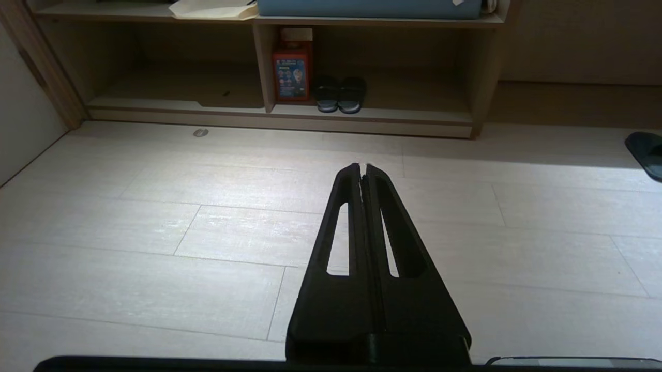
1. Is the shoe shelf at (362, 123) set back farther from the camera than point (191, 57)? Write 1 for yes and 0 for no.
0
